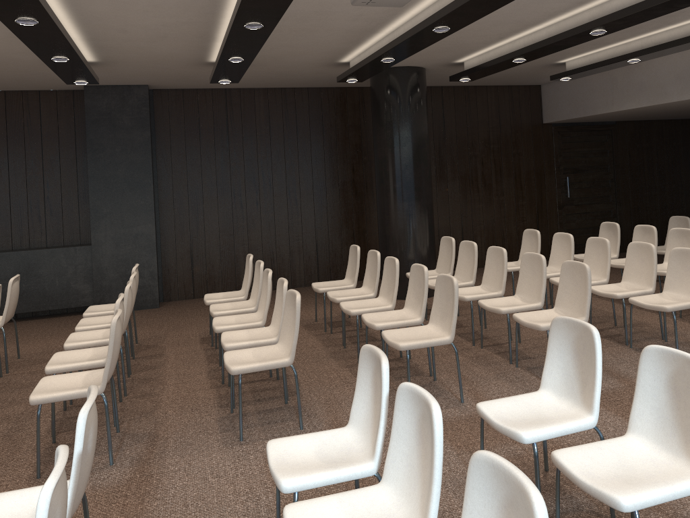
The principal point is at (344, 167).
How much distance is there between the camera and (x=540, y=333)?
19.8 ft

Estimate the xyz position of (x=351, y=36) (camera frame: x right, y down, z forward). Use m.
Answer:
(0.07, -1.36, 6.10)

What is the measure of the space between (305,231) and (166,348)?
347cm

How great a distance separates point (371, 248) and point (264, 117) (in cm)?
274

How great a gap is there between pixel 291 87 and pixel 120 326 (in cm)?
592

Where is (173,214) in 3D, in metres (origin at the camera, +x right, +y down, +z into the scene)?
(-2.55, 0.70, 8.79)

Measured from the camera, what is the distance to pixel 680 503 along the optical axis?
2.94 m

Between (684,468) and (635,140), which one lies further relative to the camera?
(635,140)

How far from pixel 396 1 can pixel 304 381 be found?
319 centimetres

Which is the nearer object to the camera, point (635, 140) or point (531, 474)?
point (531, 474)

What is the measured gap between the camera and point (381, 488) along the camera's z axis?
2.34 m

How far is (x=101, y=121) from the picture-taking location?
26.8ft

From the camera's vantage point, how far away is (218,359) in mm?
5765

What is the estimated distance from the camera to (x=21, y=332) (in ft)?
23.9

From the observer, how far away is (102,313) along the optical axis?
5.98m

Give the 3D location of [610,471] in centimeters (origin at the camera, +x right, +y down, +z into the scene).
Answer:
(109, 125, 243)

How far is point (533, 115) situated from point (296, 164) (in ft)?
14.5

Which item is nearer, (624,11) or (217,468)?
(217,468)

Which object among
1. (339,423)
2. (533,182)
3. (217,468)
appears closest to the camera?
(217,468)

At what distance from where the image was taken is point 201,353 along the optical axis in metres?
5.98

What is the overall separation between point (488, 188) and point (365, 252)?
249 centimetres

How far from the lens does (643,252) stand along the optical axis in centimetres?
588

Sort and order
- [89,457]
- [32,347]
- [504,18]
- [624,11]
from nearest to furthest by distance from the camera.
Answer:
[89,457]
[624,11]
[504,18]
[32,347]
